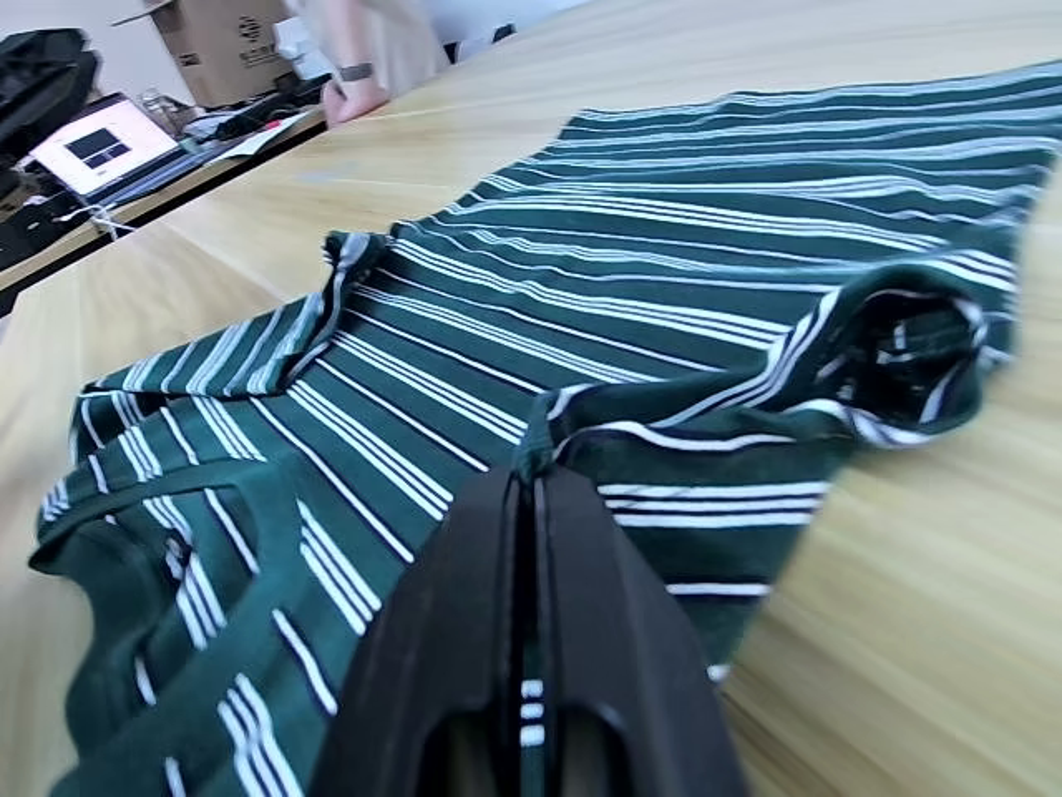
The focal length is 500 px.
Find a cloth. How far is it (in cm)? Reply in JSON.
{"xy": [694, 303], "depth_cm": 18.4}
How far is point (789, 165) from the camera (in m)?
0.233
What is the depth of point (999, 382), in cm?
12.7
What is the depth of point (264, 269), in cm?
38.5
